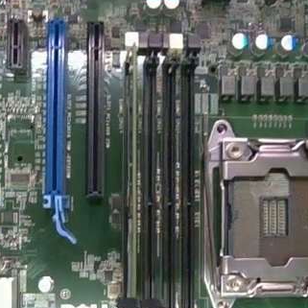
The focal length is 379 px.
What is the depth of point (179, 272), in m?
0.199
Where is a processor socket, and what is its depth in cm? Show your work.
Position in the image: (274, 216)
Opposite edges: (278, 139), (278, 296)
Span in pixels = 296 - 139 = 157 px
Physical span ~ 8.3 cm
Depth = focal length * physical span / span in pixels = 379 * 8.3 / 157 = 20.0 cm
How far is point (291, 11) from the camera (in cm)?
20.7
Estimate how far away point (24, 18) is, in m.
0.202
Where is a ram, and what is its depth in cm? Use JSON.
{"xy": [131, 153], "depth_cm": 20.1}
